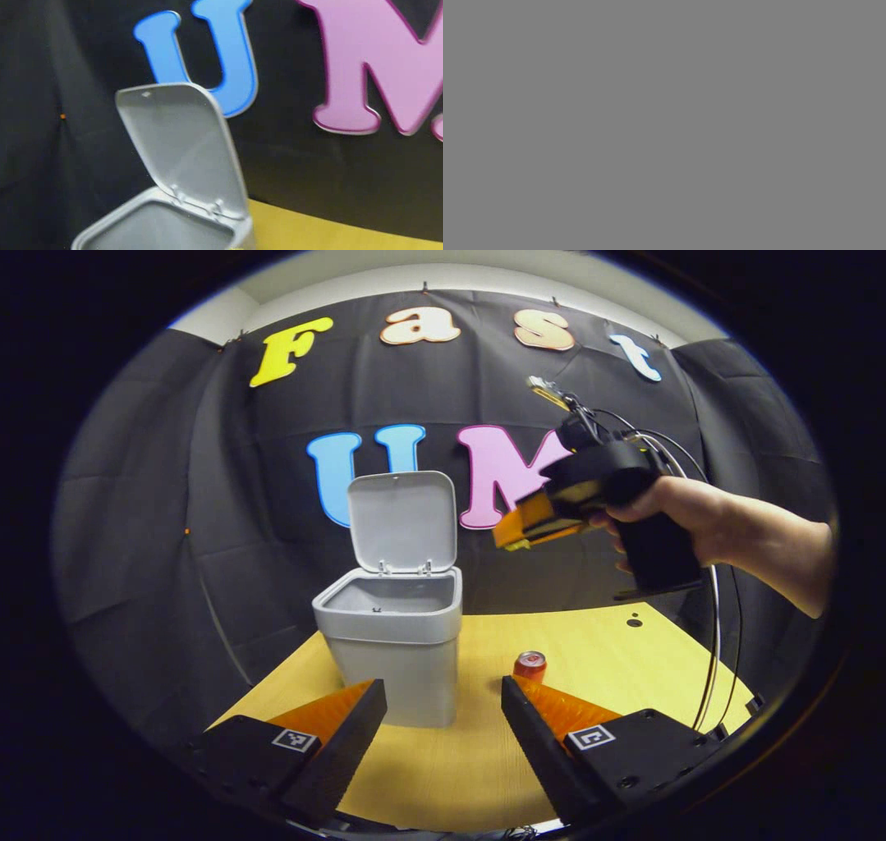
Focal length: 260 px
How far off is the lid at <182, 143> from whoever took this picture in centimeters? Answer: 30.5
Between the lid at <182, 143> and pixel <230, 220>, how far is it in centimeters? Answer: 13.1
How far from pixel <258, 102> is pixel <102, 182> in centimeters? Answer: 65.9
If I'm looking through this camera, how far away is pixel <262, 221> in centimeters? Answer: 65.4
I need the actual distance from pixel <243, 94> to pixel <262, 221>, not the on-screen one. (Unit: centimeters) Answer: 40.9
Does the camera see pixel <263, 97> at a greater distance than pixel <235, 6>? Answer: yes
